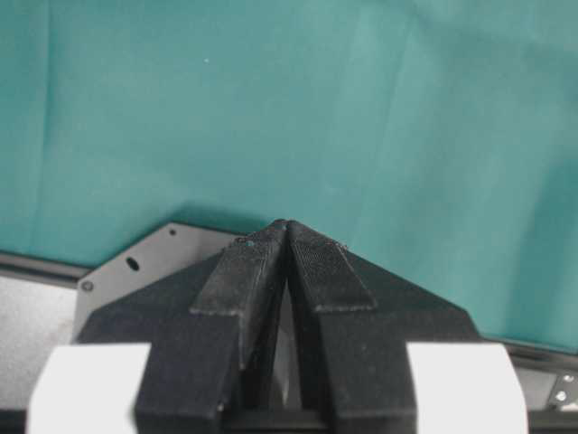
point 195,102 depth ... 0.42 m.
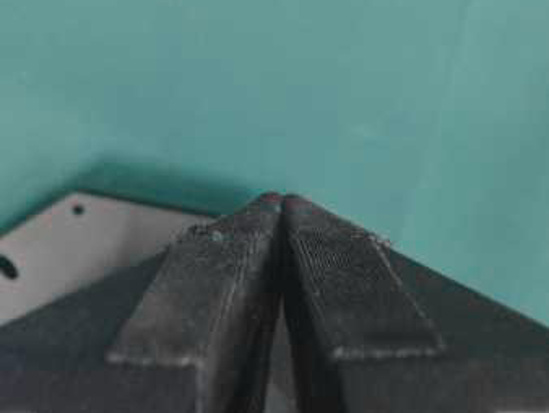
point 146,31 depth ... 0.42 m.
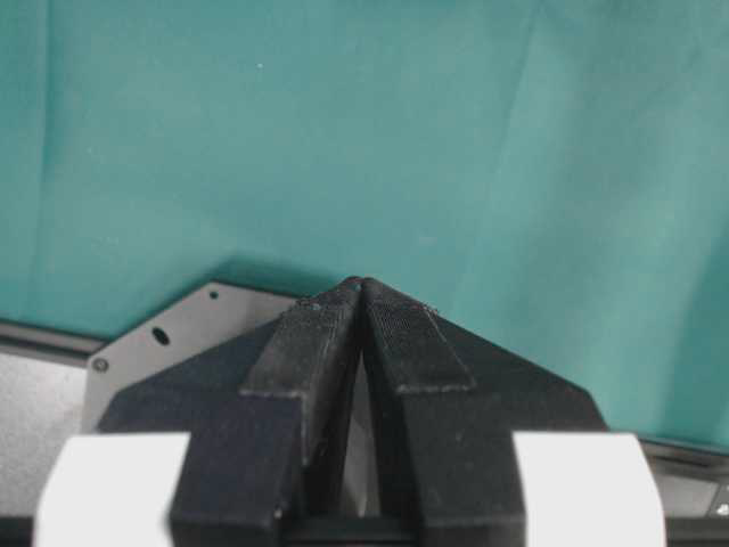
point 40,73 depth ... 0.38 m.
